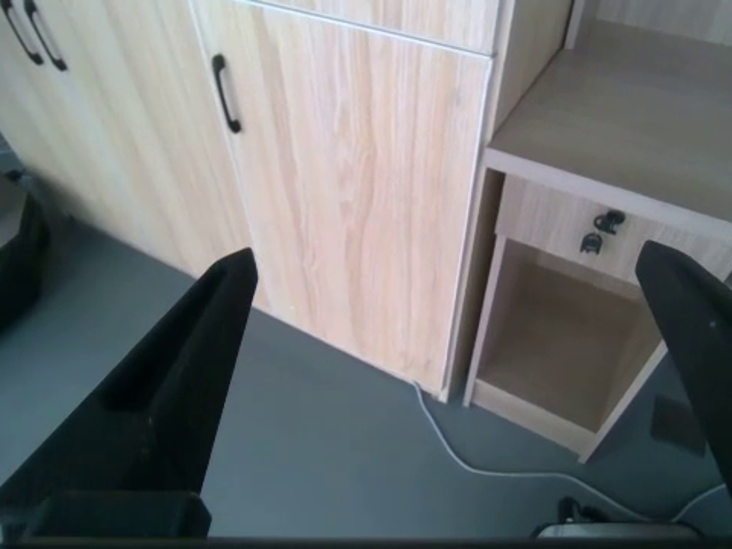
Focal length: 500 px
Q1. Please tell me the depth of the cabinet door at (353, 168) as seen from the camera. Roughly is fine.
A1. 70 centimeters

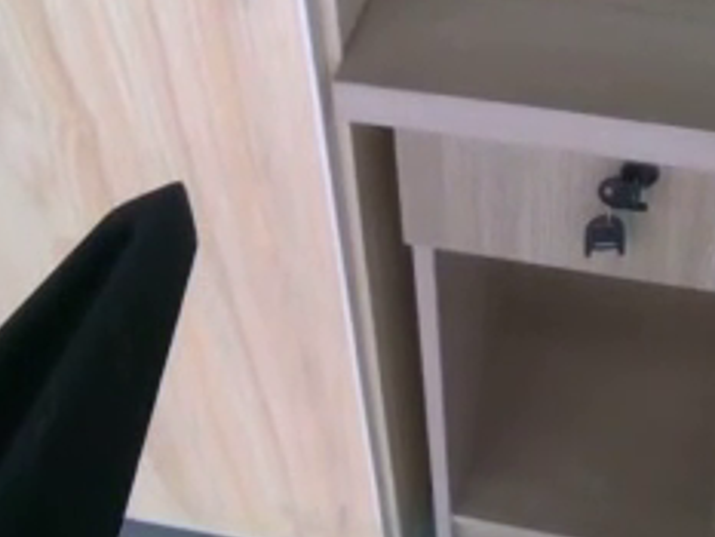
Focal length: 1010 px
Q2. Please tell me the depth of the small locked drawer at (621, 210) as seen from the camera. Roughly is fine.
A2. 54 centimeters

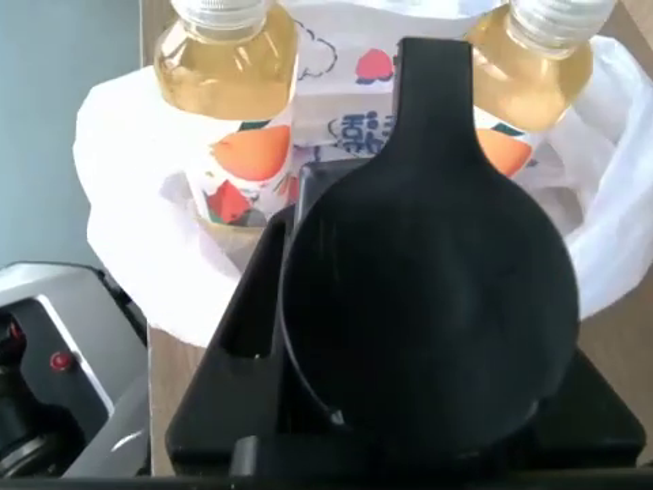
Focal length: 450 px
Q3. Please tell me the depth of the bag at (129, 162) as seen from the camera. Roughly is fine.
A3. 23 centimeters

